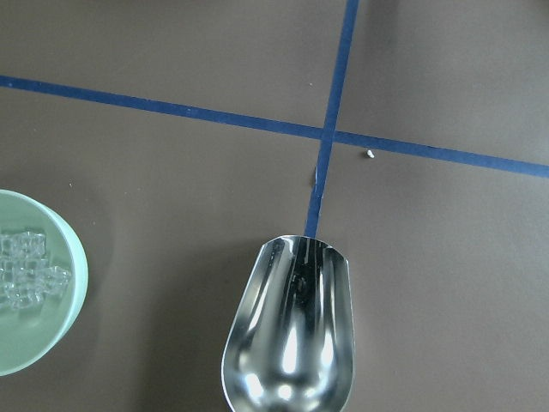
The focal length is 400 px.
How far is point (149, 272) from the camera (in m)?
0.34
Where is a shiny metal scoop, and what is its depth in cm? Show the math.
Pixel: (288, 355)
Edges: (233, 323), (352, 323)
Size in the image = 352 - 233 = 119 px
Physical size ≈ 9.3 cm
Distance from the camera = focal length × physical size / size in the image = 400 × 9.3 / 119 = 31.3 cm
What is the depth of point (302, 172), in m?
0.34
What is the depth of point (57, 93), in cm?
35.3
